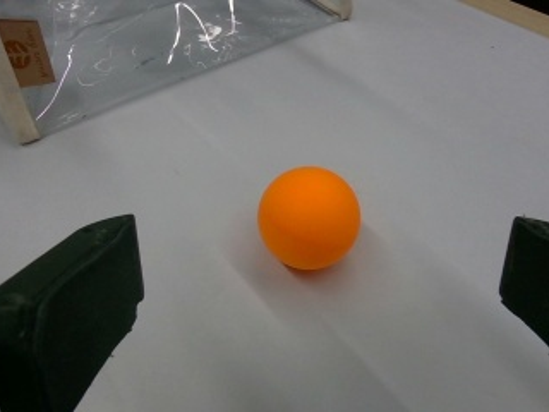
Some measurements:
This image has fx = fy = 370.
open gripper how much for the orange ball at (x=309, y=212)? Just about 3.8 centimetres.
